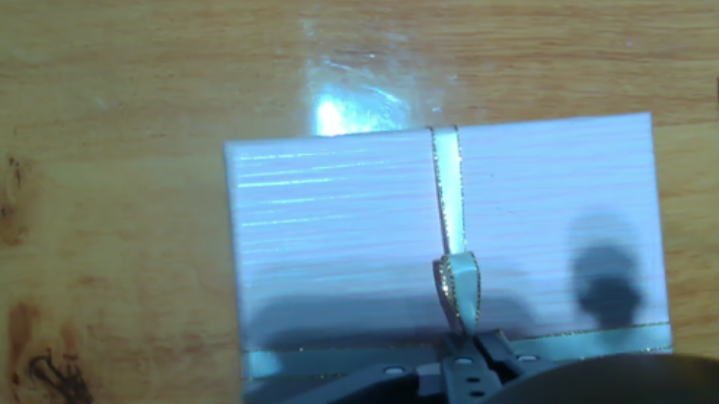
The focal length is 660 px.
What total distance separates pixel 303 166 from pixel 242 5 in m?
0.150

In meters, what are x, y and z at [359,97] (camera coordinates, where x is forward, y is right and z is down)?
(0.312, 0.000, -0.050)

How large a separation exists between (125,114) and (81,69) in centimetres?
2.9

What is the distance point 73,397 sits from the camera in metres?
0.303

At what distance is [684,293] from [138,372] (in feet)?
0.846

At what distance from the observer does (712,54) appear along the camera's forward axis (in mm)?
321

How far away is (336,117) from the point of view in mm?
311

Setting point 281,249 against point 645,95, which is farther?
point 645,95

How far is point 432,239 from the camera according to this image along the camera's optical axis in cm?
19.2

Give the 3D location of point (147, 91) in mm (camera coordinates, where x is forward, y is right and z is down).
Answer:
(307, -99, -51)

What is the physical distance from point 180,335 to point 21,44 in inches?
6.01

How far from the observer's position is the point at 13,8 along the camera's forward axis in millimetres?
305

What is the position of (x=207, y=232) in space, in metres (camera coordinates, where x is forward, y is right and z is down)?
(0.307, -0.071, 0.014)

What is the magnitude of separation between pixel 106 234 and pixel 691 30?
0.966 ft

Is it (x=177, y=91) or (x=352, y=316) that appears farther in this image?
(x=177, y=91)

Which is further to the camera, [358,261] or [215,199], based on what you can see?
[215,199]

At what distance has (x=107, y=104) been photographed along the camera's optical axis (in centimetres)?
30.6

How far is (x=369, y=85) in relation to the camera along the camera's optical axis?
0.313 metres

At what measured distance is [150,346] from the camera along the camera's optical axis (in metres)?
0.305

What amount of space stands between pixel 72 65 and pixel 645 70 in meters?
0.270

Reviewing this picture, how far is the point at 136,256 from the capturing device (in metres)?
0.305
